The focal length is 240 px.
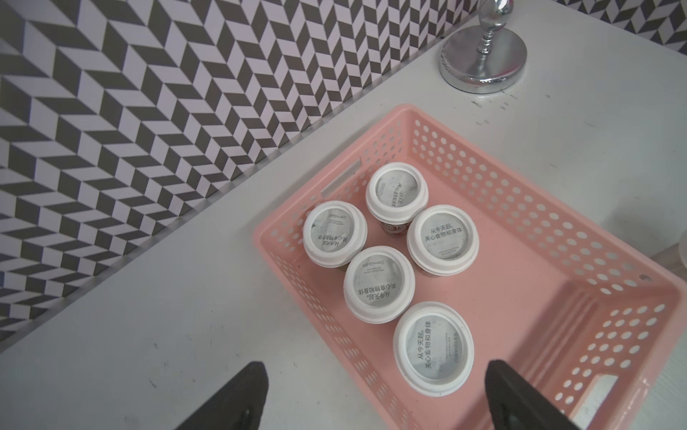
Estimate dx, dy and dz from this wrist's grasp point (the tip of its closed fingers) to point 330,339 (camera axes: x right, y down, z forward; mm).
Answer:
(-28, 43, 123)

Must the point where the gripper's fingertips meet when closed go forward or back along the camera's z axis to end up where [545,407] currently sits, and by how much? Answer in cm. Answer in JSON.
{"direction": "back", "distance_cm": 2.9}

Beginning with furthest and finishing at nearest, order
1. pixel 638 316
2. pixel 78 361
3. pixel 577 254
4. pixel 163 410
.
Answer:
pixel 78 361 → pixel 163 410 → pixel 577 254 → pixel 638 316

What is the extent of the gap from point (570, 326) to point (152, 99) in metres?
0.552

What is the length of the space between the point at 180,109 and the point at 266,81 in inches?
4.84

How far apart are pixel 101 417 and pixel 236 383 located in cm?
39.4

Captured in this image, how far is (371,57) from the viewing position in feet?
1.479

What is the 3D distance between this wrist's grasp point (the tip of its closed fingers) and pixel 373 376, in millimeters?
172

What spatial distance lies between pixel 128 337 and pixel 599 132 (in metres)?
0.739

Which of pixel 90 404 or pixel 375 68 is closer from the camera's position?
pixel 90 404

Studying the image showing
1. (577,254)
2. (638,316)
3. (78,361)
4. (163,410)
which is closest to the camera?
(638,316)

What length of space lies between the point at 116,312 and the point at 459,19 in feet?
2.631

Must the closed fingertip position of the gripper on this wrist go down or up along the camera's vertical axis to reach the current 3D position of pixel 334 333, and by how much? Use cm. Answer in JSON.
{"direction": "down", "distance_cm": 4.8}

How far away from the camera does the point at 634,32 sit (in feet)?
1.654

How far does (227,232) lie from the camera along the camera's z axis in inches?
14.93

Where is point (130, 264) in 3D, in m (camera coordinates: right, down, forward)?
(-0.366, 0.053, 0.379)

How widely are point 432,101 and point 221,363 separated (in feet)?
1.645

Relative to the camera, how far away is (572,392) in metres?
0.223

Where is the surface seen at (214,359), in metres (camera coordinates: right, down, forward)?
(-0.188, 0.156, 0.305)

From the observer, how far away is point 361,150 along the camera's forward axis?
1.013 ft

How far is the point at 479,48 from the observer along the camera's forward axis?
42.9 centimetres

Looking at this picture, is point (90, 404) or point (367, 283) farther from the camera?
point (90, 404)

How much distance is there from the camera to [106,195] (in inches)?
13.07

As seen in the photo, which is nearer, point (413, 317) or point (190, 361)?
point (413, 317)

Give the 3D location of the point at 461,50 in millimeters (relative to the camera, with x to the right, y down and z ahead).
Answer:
(184, -307, 443)

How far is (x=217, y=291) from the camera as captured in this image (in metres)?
0.342

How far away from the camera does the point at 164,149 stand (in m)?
0.340
